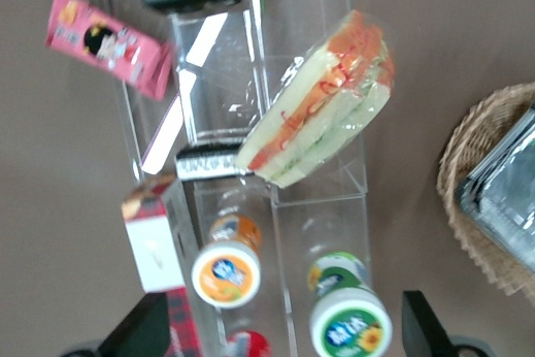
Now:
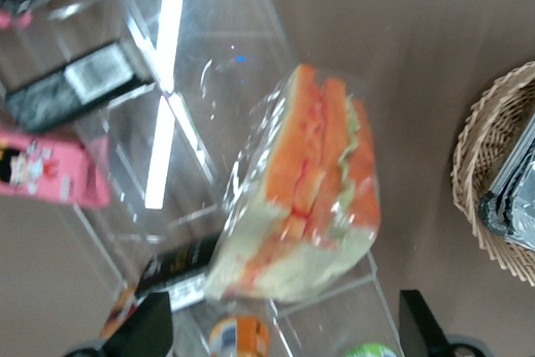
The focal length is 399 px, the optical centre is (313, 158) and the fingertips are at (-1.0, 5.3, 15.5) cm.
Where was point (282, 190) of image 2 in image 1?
[337, 50]
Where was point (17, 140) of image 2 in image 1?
[113, 23]
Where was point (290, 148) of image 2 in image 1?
[344, 37]
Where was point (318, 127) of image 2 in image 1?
[361, 42]
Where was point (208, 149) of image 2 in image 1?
[263, 64]
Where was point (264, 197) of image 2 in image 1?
[325, 49]
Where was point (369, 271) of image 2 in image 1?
[361, 191]
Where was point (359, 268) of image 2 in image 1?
[353, 185]
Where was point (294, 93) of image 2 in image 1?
[349, 20]
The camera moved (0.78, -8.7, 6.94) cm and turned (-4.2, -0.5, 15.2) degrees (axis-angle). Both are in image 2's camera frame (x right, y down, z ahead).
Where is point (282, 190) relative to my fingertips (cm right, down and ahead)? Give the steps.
In image 1: (337, 50)
Lens distortion: small
With the camera's turn undone = (337, 50) rotated by (4.2, 0.5, -15.2) degrees = (307, 15)
Disparity in y = 15 − 190 = -175 px
Pixels from centre = 15 − 158 = -143 px
Depth = (focal length × move down − pixels from centre × move ahead) / disparity = (399 × (-8.7) − (-143) × 6.94) / (-175) = (-3471.3 − (-992.42)) / (-175) = -2478.88 / (-175) = 14.2 cm
Right of the camera = (x − centre x) × depth / focal length = (282 − 313) × 14.2 / 399 = -1.1 cm
Down from the camera = (y − centre y) × depth / focal length = (190 − 158) × 14.2 / 399 = 1.1 cm
From the fingertips = (right, down, depth) − fingertips = (-1.1, 1.1, 14.2) − (-1.0, 5.3, 15.5) = (-0.1, -4.2, -1.3) cm
Is that point where the fingertips would close? no
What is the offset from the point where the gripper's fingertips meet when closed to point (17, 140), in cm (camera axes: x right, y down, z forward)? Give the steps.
In image 1: (113, 23)
Lens distortion: small
With the camera's turn undone = (113, 23) rotated by (4.2, 0.5, -15.2) degrees = (80, 49)
Disparity in y = 49 − 140 = -91 px
Pixels from centre = 49 − 158 = -109 px
Depth = (focal length × move down − pixels from centre × move ahead) / disparity = (399 × (-8.7) − (-109) × 6.94) / (-91) = (-3471.3 − (-756.46)) / (-91) = -2714.84 / (-91) = 29.8 cm
Right of the camera ≈ -22.5 cm
Down from the camera ≈ -1.3 cm
From the fingertips = (right, down, depth) − fingertips = (-22.5, -1.3, 29.8) − (-1.0, 5.3, 15.5) = (-21.5, -6.6, 14.3) cm
Is that point where the fingertips would close? no
